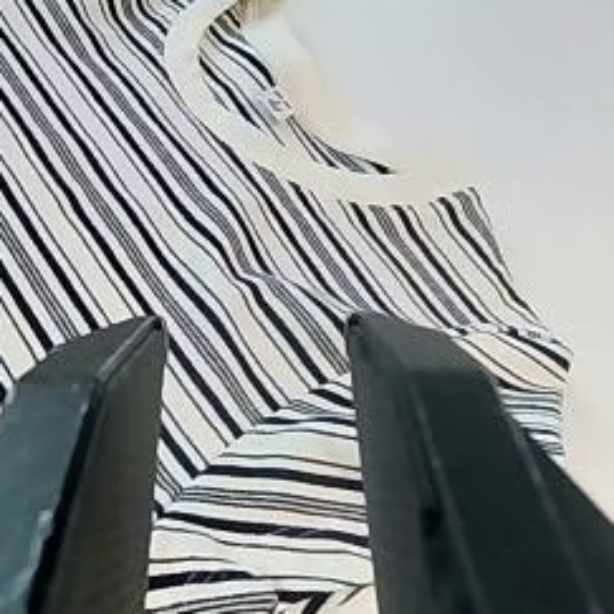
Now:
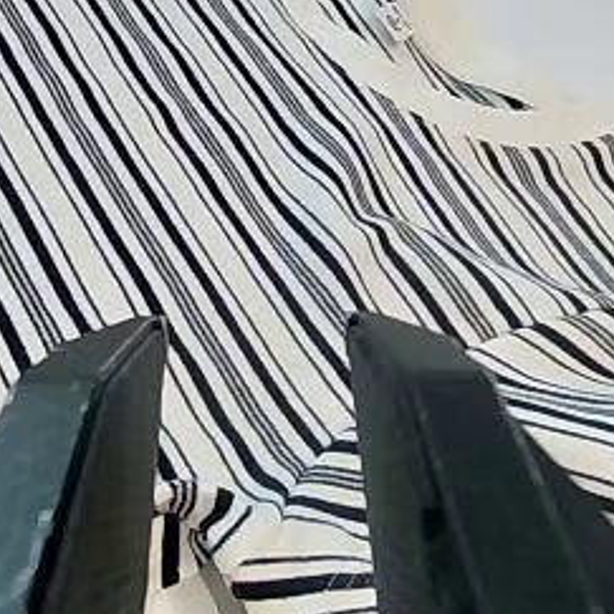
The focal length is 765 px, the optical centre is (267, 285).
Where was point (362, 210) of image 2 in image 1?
[241, 270]
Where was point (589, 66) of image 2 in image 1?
[456, 128]
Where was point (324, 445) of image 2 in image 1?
[200, 470]
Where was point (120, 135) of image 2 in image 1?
[31, 219]
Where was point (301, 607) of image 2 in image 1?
[164, 597]
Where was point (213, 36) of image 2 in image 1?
[116, 127]
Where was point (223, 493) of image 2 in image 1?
hidden
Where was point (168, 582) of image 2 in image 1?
hidden
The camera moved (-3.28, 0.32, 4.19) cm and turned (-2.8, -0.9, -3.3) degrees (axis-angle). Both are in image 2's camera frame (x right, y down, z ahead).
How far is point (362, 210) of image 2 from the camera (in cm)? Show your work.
Same point in image 1: (241, 270)
Lens distortion: small
With the camera's turn undone = (241, 270) rotated by (2.8, 0.9, 3.3) degrees = (255, 231)
Shift in x = 255 − 362 = -107 px
Pixels from centre = 255 − 267 = -12 px
Depth = (focal length × move right − pixels from centre × move ahead) ÷ shift = (765 × (-3.28) − (-12) × 4.19) ÷ (-107) = (-2509.2 − (-50.28)) ÷ (-107) = -2458.92 ÷ (-107) = 23.0 cm
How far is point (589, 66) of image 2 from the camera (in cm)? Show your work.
Same point in image 1: (456, 128)
Lens distortion: small
With the camera's turn undone = (456, 128) rotated by (2.8, 0.9, 3.3) degrees = (481, 100)
Shift in x = 481 − 589 = -108 px
Pixels from centre = 481 − 267 = 214 px
Depth = (focal length × move right − pixels from centre × move ahead) ÷ shift = (765 × (-3.28) − 214 × 4.19) ÷ (-108) = (-2509.2 − 896.66) ÷ (-108) = -3405.86 ÷ (-108) = 31.5 cm
